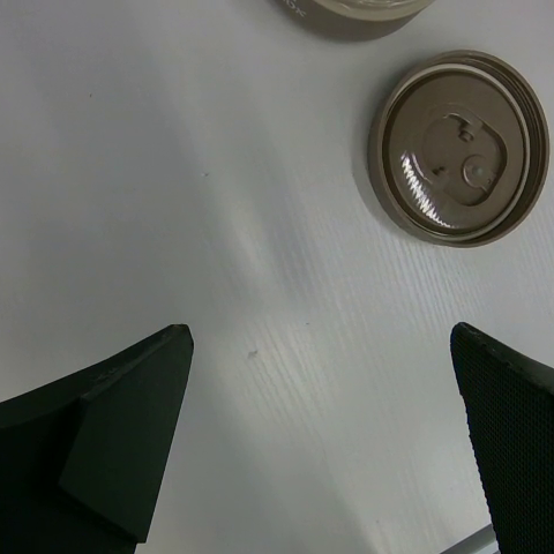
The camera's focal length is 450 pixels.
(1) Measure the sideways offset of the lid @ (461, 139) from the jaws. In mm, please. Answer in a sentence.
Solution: With respect to the gripper tips, the lateral displacement of the lid @ (461, 139) is 89 millimetres to the right.
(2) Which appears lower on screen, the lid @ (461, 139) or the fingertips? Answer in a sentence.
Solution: In the image, the fingertips appear lower than the lid @ (461, 139).
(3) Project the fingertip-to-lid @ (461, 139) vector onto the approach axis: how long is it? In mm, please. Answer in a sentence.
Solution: Measured along the approach axis, the fingertips are short of the lid @ (461, 139) by 166 millimetres.
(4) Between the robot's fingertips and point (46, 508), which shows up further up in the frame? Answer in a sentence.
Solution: The robot's fingertips are further up in the frame.
